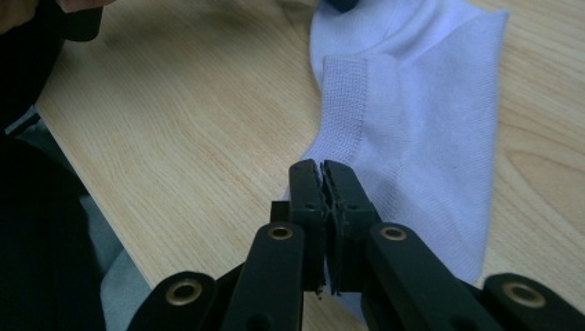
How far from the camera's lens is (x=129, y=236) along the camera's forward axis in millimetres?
122

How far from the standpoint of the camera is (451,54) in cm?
11.9

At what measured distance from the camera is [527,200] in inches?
4.15

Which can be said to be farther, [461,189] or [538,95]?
[538,95]

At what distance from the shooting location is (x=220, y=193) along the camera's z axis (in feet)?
0.40

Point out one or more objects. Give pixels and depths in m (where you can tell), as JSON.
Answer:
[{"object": "dark sleeve", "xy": [33, 207]}, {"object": "sock", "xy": [415, 116], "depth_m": 0.117}]

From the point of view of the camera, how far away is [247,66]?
145 millimetres

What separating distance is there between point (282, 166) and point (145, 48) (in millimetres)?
104

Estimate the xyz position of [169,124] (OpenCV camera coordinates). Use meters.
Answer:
(-0.057, -0.019, 0.139)

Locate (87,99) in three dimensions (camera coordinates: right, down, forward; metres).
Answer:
(-0.105, -0.033, 0.153)

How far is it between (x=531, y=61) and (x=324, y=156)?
99mm

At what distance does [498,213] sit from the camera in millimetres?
105

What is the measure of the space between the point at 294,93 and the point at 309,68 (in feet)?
0.05

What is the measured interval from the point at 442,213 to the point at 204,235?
0.279 feet

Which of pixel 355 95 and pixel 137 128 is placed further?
pixel 137 128

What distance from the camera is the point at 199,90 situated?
14.4 centimetres

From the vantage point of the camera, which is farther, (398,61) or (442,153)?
(398,61)

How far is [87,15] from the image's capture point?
0.14 metres
